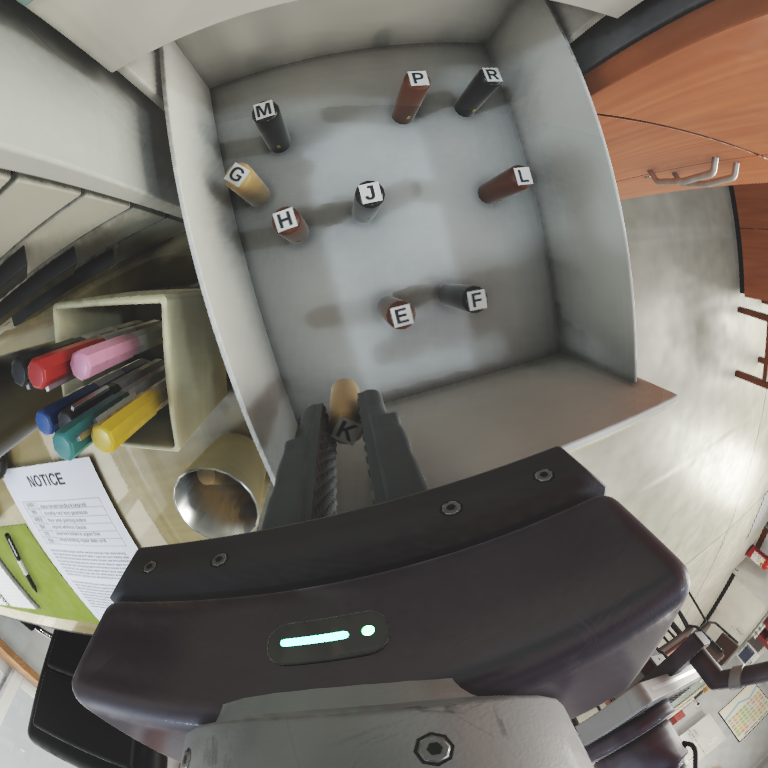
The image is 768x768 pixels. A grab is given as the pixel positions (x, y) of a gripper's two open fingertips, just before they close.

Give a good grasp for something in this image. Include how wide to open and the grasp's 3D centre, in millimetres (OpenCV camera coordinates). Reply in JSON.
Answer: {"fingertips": [[453, 78], [497, 109]], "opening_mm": 40, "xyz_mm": [68, -213, 194]}

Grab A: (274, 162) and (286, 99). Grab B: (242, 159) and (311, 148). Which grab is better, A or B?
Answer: A

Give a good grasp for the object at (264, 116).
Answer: [[250, 133], [297, 127]]

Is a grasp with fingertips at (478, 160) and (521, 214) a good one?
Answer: Yes

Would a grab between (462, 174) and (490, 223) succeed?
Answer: No

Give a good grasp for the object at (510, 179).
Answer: [[488, 162], [515, 209]]

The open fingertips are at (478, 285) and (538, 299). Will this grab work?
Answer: No

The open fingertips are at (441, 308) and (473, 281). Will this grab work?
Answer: Yes

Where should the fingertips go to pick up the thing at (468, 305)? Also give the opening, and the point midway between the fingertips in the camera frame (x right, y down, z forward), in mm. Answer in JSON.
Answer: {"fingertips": [[455, 323], [464, 269]], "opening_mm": 38, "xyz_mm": [53, -61, 239]}

